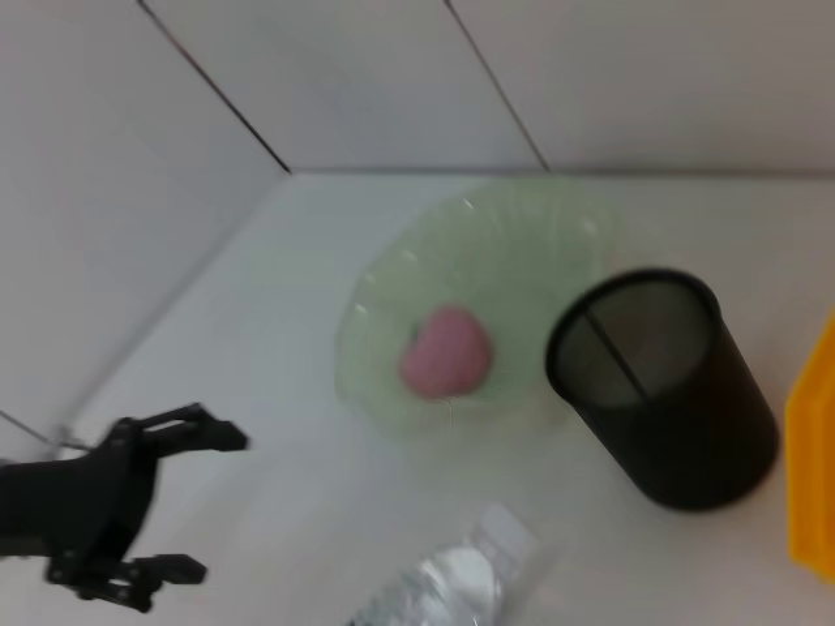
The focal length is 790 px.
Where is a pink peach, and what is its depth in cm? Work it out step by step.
Location: (446, 354)
Edges: (423, 398), (474, 316)
Apparent size = sqrt((474 - 423)^2 + (398 - 316)^2) = 97 px
True size ≈ 6.6 cm
Depth = focal length * true size / apparent size = 790 * 6.6 / 97 = 53.8 cm
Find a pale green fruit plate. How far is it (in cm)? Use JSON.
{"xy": [548, 240], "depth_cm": 57.7}
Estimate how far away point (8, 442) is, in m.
0.844
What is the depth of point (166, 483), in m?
0.679
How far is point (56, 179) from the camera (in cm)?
82.5
